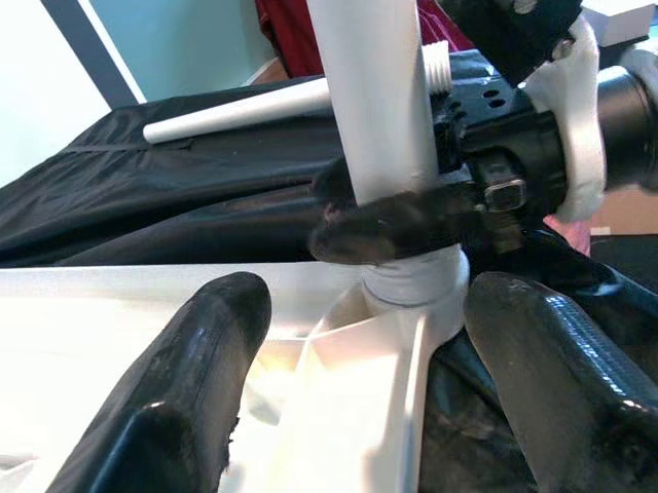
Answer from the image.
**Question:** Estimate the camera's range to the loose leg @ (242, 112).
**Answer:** About 474 millimeters.

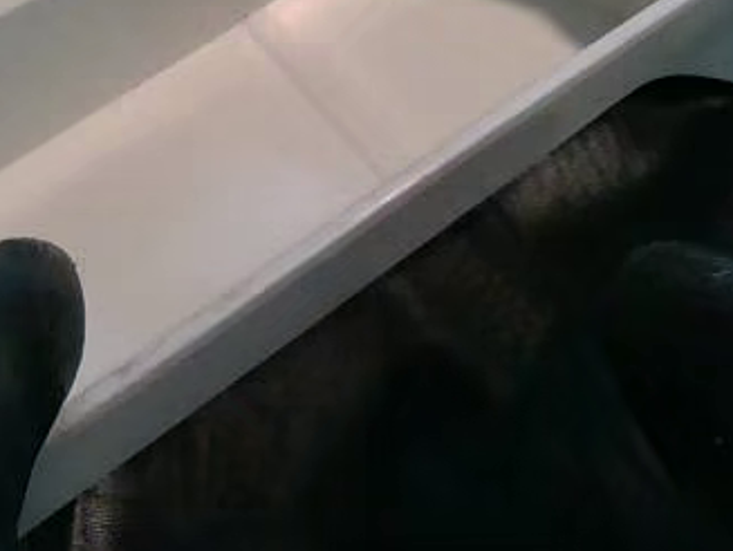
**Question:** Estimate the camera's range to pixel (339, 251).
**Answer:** About 106 millimeters.

